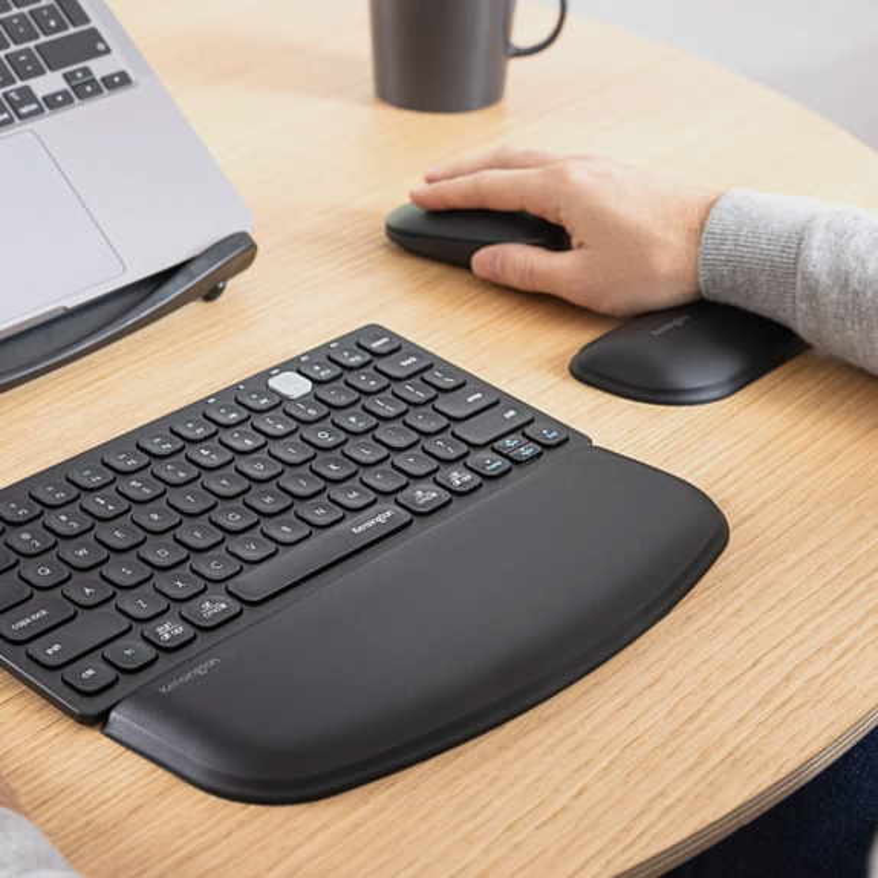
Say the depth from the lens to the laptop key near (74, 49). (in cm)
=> 123.6 centimetres
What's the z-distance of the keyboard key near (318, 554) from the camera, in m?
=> 1.018 metres
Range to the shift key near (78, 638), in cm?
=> 96.6 centimetres
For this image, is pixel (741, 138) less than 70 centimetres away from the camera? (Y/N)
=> N
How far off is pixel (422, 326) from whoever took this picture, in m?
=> 1.219 metres
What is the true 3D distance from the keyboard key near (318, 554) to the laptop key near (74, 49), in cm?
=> 37.7 centimetres
